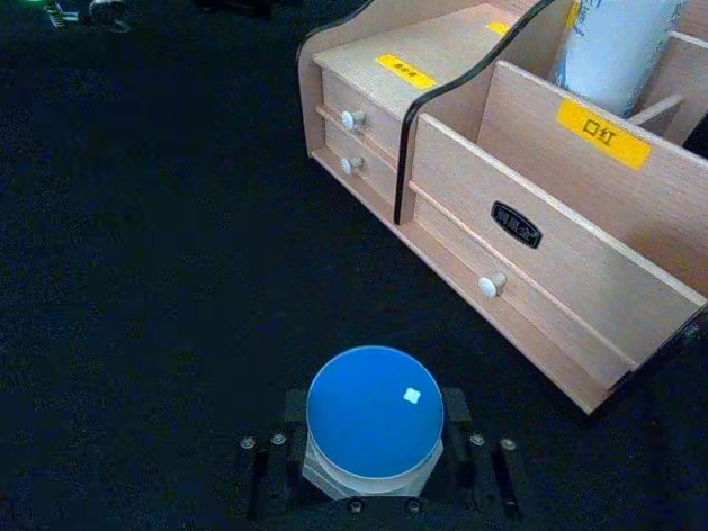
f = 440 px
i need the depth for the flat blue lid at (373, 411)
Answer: 15.2 cm
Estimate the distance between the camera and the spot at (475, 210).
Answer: 23.9 cm
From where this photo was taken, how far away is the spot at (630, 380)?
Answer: 18.3 cm
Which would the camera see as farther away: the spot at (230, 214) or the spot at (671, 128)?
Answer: The spot at (230, 214)
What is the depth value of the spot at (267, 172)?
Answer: 35.4 cm
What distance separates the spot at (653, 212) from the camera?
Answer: 21.5 cm
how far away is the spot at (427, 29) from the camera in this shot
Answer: 33.2 cm
